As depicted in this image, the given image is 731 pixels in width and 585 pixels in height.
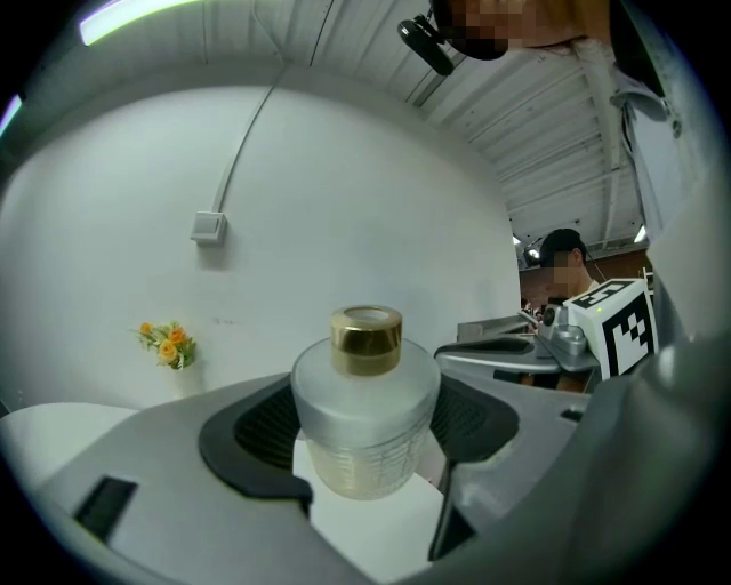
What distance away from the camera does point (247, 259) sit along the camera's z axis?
44.9cm

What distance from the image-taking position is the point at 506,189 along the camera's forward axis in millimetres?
1706

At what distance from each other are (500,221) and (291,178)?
153.2 cm

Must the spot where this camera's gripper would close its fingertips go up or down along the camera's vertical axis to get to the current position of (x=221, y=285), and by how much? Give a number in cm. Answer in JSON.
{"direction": "up", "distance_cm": 6.9}

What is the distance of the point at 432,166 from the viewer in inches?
33.31

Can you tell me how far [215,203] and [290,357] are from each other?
1.798 ft

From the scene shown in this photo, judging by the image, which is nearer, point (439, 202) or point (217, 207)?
point (217, 207)

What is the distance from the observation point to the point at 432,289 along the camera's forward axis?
0.722m

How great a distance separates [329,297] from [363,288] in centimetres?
12.3

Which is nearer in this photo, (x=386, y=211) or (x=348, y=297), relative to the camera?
(x=348, y=297)

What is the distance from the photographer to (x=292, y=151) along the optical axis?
0.526m

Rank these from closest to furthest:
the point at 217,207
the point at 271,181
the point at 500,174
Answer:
the point at 217,207 → the point at 271,181 → the point at 500,174

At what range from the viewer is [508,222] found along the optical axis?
4.118ft

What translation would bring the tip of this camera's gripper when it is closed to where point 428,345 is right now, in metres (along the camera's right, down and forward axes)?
(0.250, 0.178, 0.572)

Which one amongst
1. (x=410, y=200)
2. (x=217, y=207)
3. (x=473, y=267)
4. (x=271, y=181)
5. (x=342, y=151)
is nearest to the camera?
(x=217, y=207)

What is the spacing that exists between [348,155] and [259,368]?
0.856 metres

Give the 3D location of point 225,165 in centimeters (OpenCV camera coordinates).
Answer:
(-50.3, -44.6, 42.5)

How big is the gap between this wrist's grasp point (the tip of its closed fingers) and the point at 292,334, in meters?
0.443

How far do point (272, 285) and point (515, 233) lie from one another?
4.312 m

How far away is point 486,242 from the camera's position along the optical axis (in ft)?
3.248

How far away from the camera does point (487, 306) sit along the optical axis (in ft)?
2.996

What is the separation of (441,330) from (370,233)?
51.3cm

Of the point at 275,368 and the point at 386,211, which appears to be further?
the point at 386,211

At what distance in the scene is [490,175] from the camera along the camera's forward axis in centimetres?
125.9

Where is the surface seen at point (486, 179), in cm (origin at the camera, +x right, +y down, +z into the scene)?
(103.4, -96.8, 117.5)

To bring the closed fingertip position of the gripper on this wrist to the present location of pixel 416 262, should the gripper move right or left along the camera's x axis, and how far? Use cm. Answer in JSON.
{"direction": "right", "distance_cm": 19.6}

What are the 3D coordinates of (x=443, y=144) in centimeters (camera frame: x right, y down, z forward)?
(54.9, -105.5, 96.0)
